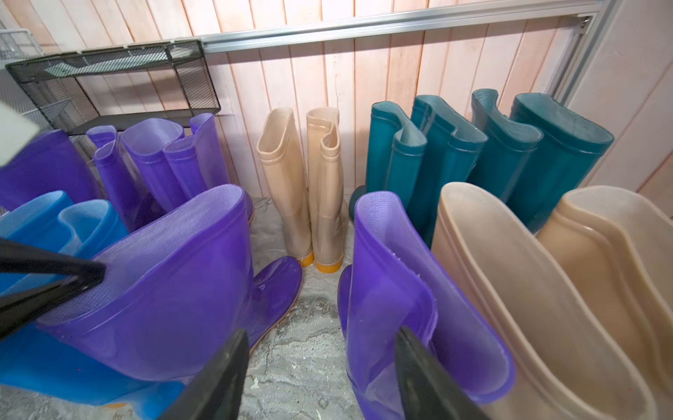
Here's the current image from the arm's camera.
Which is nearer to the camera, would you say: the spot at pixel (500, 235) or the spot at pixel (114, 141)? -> spot at pixel (500, 235)
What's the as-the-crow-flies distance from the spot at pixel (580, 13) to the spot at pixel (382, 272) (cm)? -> 58.0
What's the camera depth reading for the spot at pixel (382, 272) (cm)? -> 18.6
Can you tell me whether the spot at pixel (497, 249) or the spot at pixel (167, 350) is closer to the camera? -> spot at pixel (497, 249)
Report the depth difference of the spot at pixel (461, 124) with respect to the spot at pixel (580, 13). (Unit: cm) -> -8.0
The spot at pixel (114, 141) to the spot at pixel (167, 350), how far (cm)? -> 39.1
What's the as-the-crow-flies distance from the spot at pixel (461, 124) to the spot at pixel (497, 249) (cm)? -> 21.2
